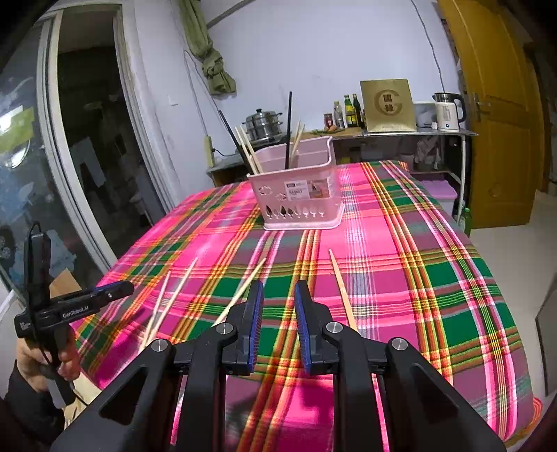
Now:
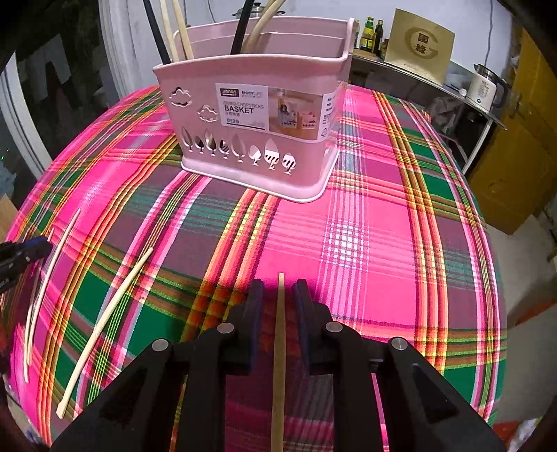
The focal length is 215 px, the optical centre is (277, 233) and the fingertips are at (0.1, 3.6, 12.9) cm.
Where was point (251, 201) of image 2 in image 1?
[308, 234]
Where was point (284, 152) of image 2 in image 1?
[318, 207]
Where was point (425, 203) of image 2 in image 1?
[394, 212]
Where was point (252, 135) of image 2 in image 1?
[303, 202]
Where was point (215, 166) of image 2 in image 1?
[286, 223]
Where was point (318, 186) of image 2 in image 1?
[337, 219]
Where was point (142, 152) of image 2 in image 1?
[232, 227]
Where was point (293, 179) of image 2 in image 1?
[325, 219]
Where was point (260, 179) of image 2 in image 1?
[310, 223]
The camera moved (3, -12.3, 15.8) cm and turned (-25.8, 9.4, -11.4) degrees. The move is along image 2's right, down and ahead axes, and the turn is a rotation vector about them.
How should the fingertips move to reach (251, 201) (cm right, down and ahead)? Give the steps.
In image 1: (308, 234)
Lens distortion: small
Without the rotation = (308, 234) rotated by (25.8, -9.4, 11.4) degrees = (283, 135)
Shift in y = 135 - 201 = -66 px
Pixels from centre = 135 - 233 = -98 px
Depth = (focal length * move down - pixels from centre * move ahead) / shift = (215 * (-12.3) - (-98) * 15.8) / (-66) = (-2644.5 - (-1548.4)) / (-66) = -1096.1 / (-66) = 16.6 cm
Right of the camera = (x - centre x) * depth / focal length = (251 - 277) * 16.6 / 215 = -2.0 cm
Down from the camera = (y - centre y) * depth / focal length = (201 - 233) * 16.6 / 215 = -2.5 cm
From the fingertips = (right, down, depth) - fingertips = (-2.0, -2.5, 16.6) - (0.1, 3.6, 12.9) = (-2.1, -6.1, 3.7) cm
Between the fingers? no
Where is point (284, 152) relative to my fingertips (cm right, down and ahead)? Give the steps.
In image 1: (318, 207)
Lens distortion: too large to triangulate
Depth by eye: about 13.9 cm
Right of the camera: about 0.5 cm
Down from the camera: about -5.5 cm
From the fingertips = (right, down, depth) - fingertips = (0.5, -5.5, 13.9) - (0.1, 3.6, 12.9) = (0.4, -9.1, 1.0) cm
Between the fingers? no
